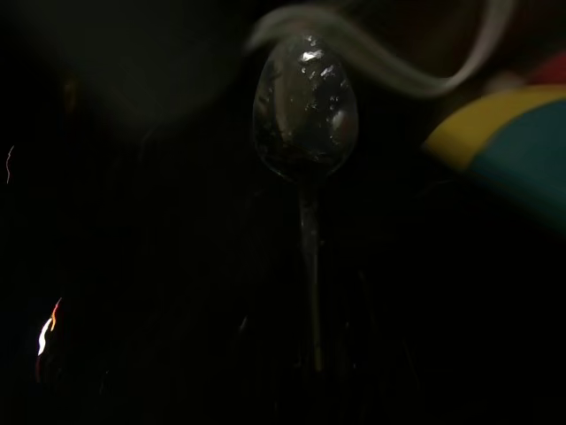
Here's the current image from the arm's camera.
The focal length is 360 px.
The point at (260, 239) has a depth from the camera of five inches.
